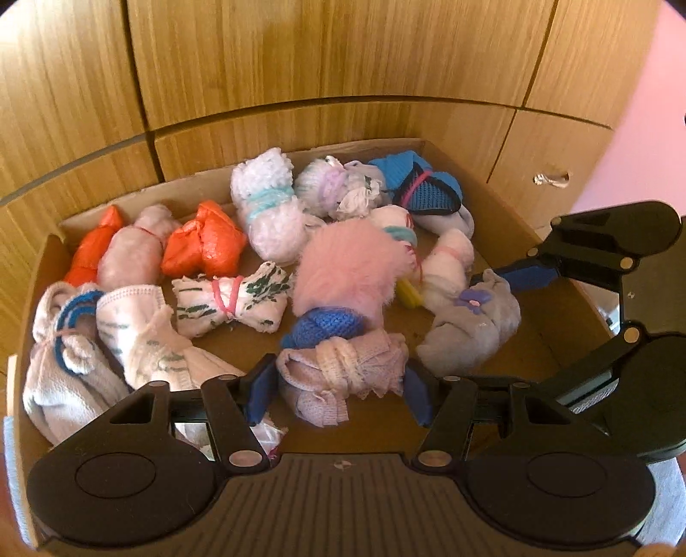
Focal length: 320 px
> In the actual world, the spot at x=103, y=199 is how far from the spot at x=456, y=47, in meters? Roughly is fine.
approximately 0.30 meters
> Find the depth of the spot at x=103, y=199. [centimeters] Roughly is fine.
approximately 18 centimeters
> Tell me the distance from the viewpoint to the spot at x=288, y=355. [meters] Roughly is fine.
approximately 0.13 meters
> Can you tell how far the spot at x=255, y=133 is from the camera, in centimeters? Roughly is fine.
approximately 20 centimeters
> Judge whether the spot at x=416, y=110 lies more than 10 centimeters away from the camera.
yep
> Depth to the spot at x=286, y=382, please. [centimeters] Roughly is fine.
approximately 12 centimeters
